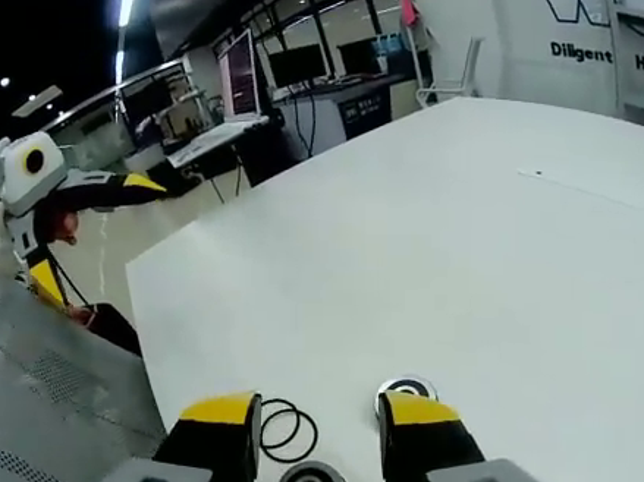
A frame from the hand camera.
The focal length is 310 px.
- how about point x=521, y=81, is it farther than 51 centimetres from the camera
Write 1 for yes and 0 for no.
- 1
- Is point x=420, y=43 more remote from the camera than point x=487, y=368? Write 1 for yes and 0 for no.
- 1
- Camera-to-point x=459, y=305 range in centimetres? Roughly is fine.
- ~25 centimetres.
